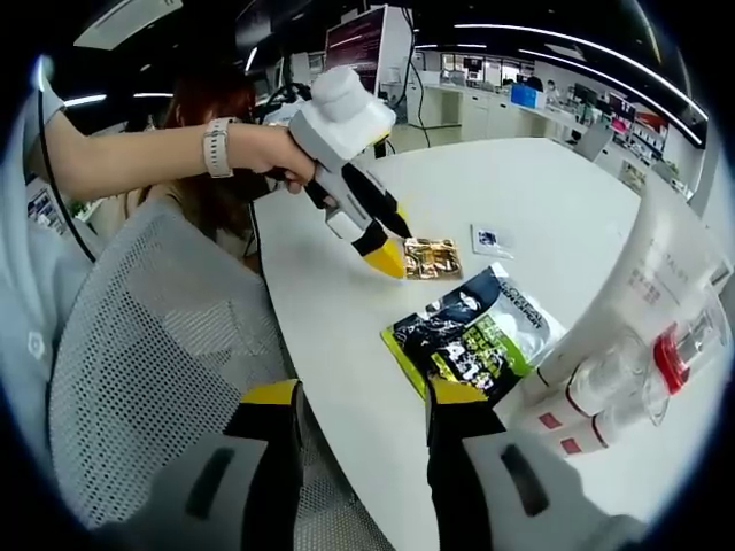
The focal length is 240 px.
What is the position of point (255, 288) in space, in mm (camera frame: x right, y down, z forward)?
(-129, 17, 263)

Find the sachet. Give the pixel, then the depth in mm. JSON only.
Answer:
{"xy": [432, 257], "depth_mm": 272}

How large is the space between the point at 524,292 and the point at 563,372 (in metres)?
0.135

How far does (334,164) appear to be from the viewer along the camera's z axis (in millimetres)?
179

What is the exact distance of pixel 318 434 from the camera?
0.526ft

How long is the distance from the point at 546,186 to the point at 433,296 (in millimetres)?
416

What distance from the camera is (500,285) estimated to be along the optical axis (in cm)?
23.2

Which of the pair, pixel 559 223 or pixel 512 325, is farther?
pixel 559 223

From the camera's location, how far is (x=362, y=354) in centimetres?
20.2

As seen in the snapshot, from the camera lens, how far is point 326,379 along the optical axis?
188 millimetres

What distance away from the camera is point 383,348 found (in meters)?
0.204

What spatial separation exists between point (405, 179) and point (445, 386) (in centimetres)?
39.3

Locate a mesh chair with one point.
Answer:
(138, 344)

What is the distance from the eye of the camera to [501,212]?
12.83 inches

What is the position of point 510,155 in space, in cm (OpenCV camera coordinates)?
(39.0, -32.1, 51.1)

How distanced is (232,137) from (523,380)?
32.3 centimetres

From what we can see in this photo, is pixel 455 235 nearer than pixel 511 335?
No

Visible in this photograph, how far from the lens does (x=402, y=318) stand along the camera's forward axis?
0.730 ft

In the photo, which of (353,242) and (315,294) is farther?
(315,294)
